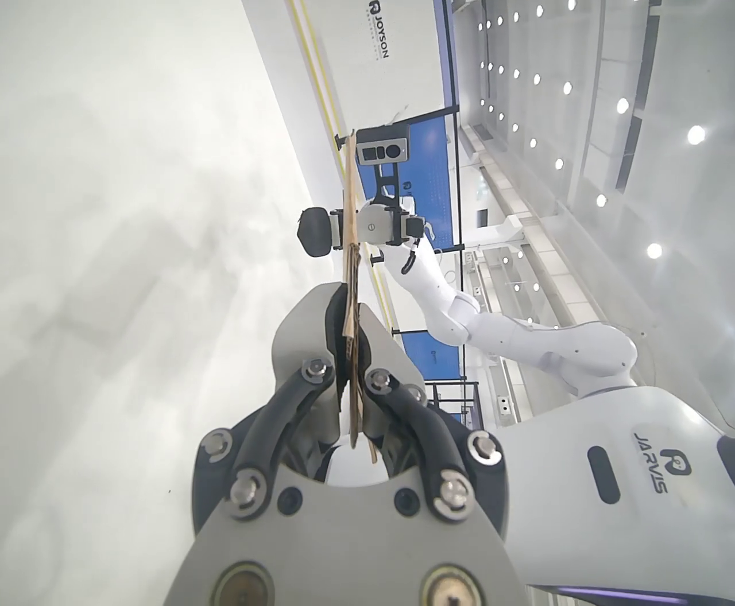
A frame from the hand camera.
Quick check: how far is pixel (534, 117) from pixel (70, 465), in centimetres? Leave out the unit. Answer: 708.2
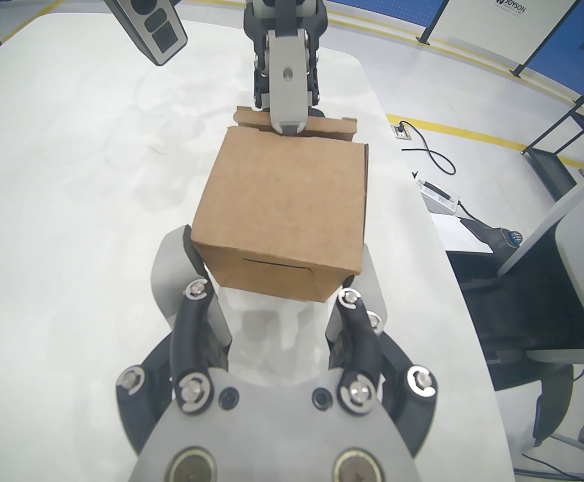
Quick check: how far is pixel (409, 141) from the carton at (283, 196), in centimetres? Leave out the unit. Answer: 161.5
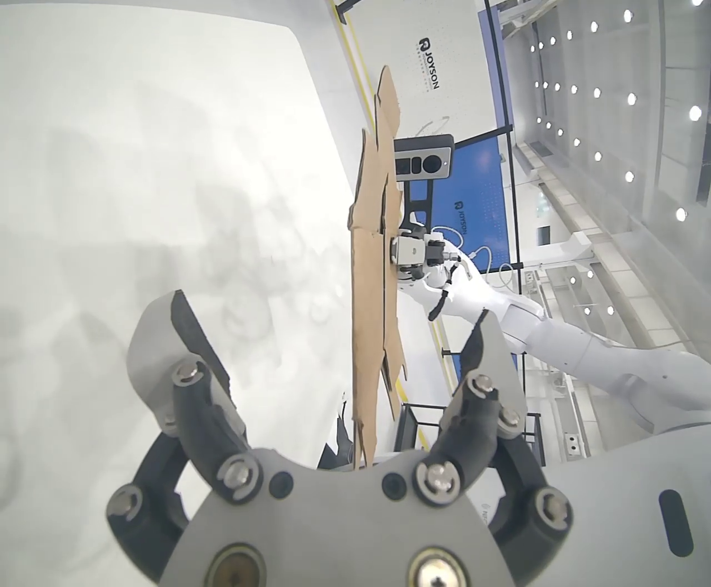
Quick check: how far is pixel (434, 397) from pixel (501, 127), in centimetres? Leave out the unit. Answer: 309.5
